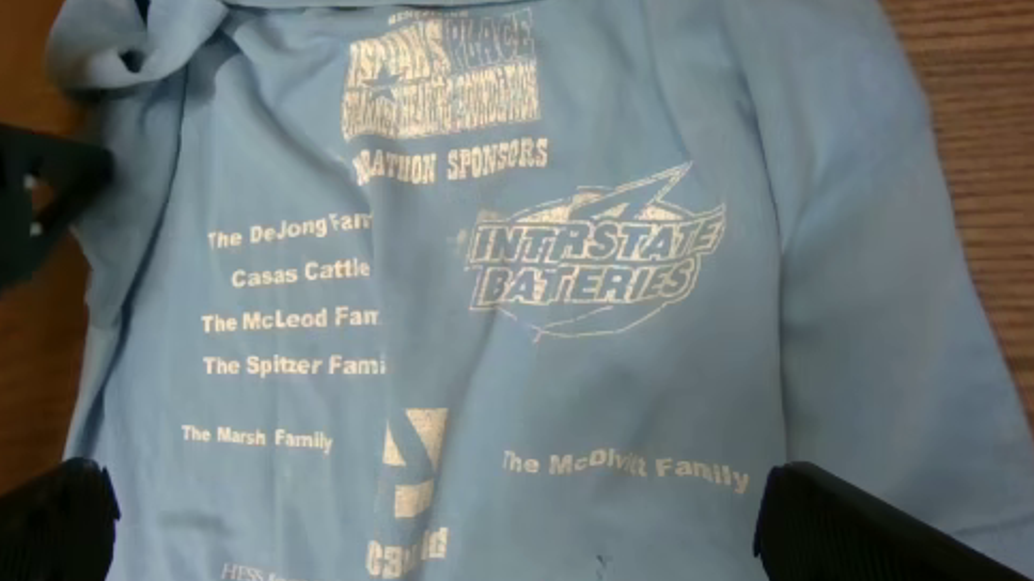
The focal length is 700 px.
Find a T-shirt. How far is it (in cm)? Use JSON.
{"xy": [520, 242], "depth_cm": 27.7}
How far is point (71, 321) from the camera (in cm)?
37.6
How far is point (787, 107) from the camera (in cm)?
24.1
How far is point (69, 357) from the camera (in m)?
0.374
